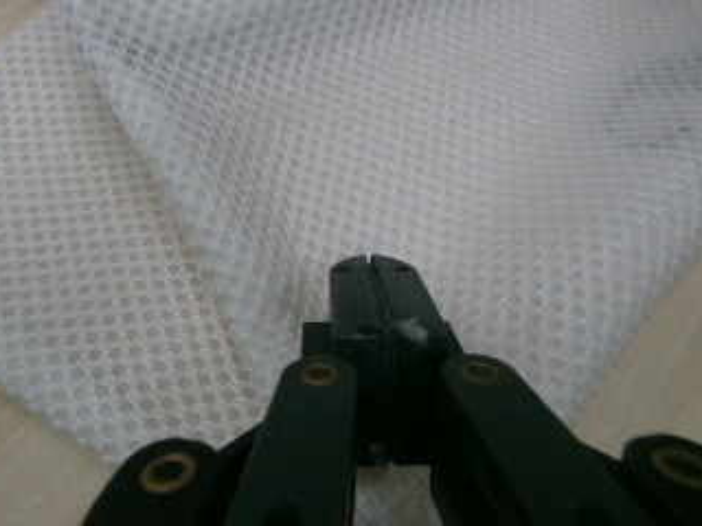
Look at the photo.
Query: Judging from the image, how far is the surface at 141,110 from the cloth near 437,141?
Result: 9.8cm
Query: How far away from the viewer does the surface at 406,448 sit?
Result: 8.0cm
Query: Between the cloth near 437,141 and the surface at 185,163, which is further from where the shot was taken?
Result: the cloth near 437,141
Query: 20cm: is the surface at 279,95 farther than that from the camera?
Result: no
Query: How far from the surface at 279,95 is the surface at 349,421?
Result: 13.1cm
